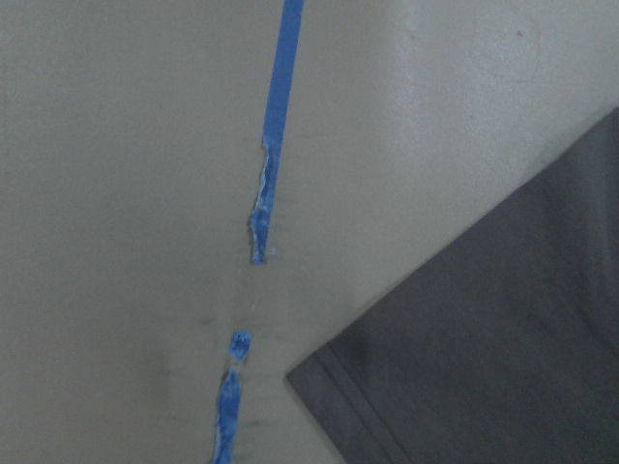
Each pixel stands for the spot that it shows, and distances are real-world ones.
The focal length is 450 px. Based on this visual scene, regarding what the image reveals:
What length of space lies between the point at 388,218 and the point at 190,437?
0.427 feet

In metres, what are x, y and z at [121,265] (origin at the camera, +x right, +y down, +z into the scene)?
(-0.083, 0.014, 0.198)

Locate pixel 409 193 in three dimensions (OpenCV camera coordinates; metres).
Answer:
(0.048, -0.020, 0.219)

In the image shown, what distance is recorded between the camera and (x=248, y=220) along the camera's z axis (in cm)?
20.7

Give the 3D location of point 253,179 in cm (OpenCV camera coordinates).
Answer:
(-2.6, -2.6, 21.1)

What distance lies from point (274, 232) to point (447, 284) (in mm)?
85

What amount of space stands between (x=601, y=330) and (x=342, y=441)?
0.14 m

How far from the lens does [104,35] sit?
216mm

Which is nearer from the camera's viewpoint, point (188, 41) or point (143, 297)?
point (143, 297)

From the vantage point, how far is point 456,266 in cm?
21.5

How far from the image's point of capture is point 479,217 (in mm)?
221

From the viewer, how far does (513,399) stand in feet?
0.67

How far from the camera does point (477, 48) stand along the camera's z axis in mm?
237

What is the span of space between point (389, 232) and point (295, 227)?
1.76 inches

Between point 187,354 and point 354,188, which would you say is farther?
point 354,188

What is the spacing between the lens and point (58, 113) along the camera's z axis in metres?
0.21

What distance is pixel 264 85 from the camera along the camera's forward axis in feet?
0.72

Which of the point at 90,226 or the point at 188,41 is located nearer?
the point at 90,226

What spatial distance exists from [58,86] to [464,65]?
200 mm

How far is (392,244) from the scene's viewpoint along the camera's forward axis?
0.699ft

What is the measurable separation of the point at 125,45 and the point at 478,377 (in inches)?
8.98
